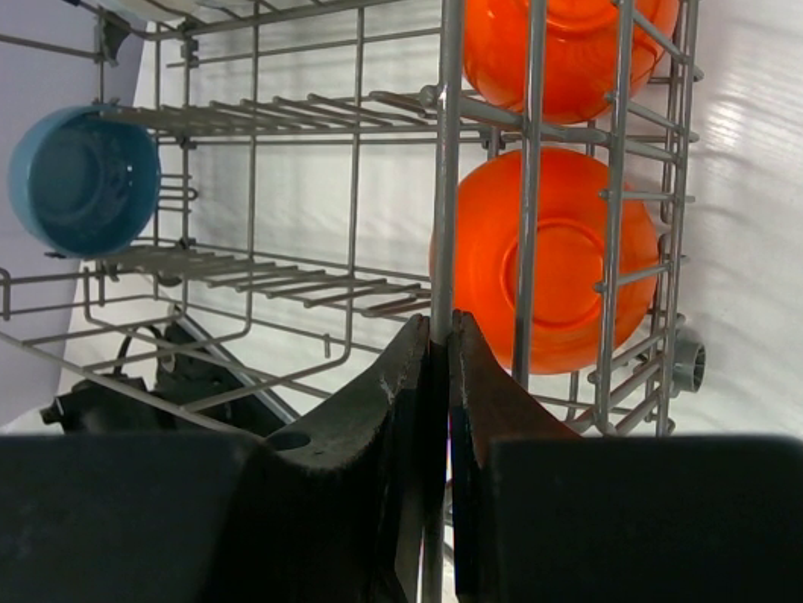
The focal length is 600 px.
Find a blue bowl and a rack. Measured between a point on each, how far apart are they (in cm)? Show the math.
Blue bowl: at (82, 179), depth ≈ 44.8 cm
Rack: at (450, 104), depth ≈ 11.9 cm
Gap in the image plane ≈ 28.6 cm
Depth gap = 44.8 - 11.9 = 32.9 cm
Straight-line distance = √(gap in the image plane² + depth gap²) = √(28.6² + 32.9²) = 43.6 cm
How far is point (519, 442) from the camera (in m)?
0.033
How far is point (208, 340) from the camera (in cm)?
52.3
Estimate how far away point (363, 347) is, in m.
0.455
